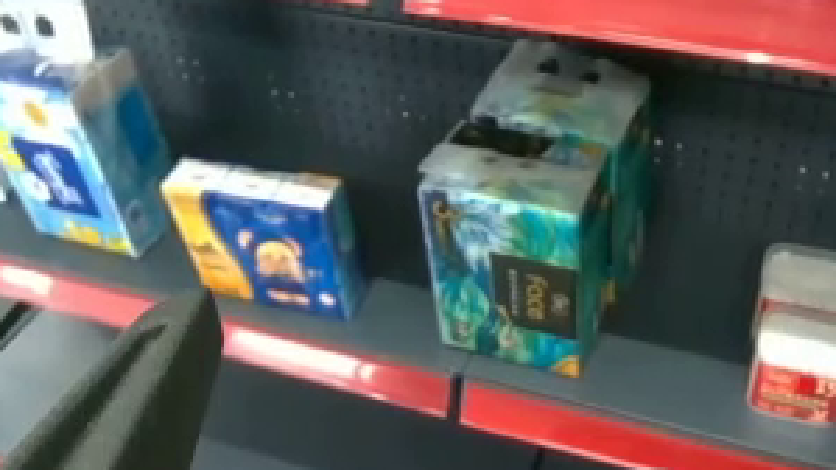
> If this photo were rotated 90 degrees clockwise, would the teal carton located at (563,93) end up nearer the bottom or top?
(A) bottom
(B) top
(A)
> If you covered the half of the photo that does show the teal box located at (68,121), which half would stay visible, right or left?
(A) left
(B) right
(B)
